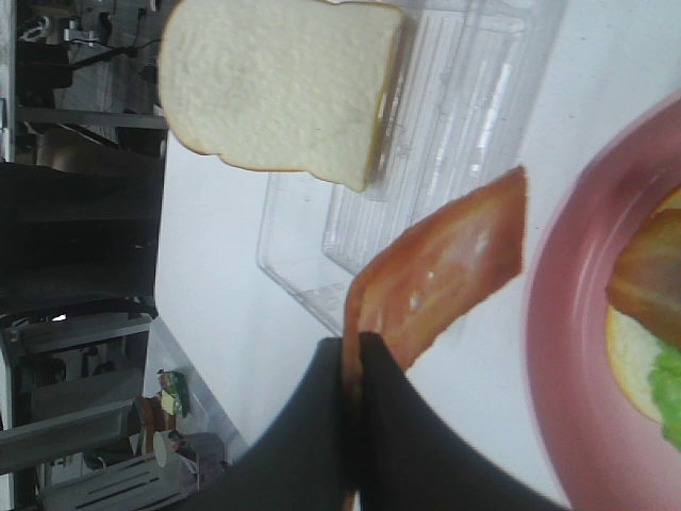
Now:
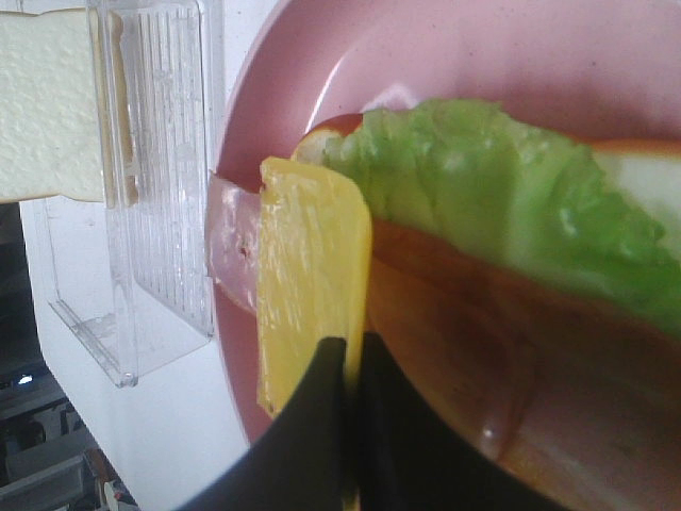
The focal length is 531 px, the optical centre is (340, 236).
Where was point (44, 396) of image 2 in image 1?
[76, 337]
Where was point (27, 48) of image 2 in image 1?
[319, 33]
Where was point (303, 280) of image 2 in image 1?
out of view
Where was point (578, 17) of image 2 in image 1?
out of view
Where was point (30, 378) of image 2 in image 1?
[64, 317]
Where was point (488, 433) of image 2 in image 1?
out of view
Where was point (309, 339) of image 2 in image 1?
out of view
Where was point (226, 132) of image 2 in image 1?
[603, 156]
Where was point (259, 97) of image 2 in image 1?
[654, 130]
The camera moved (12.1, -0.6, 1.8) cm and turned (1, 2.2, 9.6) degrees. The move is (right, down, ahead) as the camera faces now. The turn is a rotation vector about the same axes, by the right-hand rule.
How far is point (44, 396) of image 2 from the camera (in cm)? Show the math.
Match in image 1: (76, 337)
Lens distortion: small
With the camera's turn undone = (76, 337) rotated by (-1, -2.2, -9.6) degrees = (71, 394)
Shift in x = 71 - 44 = 27 px
Pixels from centre = 71 - 340 = -269 px
Depth = (focal length · move right - pixels from centre · move ahead) / shift = (531 · 12.1 - (-269) · 1.8) / 27 = (6425.1 - (-484.2)) / 27 = 6909.3 / 27 = 255.9 cm
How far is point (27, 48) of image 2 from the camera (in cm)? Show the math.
Match in image 1: (319, 33)
Lens distortion: small
With the camera's turn undone = (319, 33) rotated by (-1, -2.2, -9.6) degrees = (266, 51)
Shift in x = 266 - 27 = 239 px
Pixels from centre = 266 - 340 = -74 px
Depth = (focal length · move right - pixels from centre · move ahead) / shift = (531 · 12.1 - (-74) · 1.8) / 239 = (6425.1 - (-133.2)) / 239 = 6558.3 / 239 = 27.4 cm
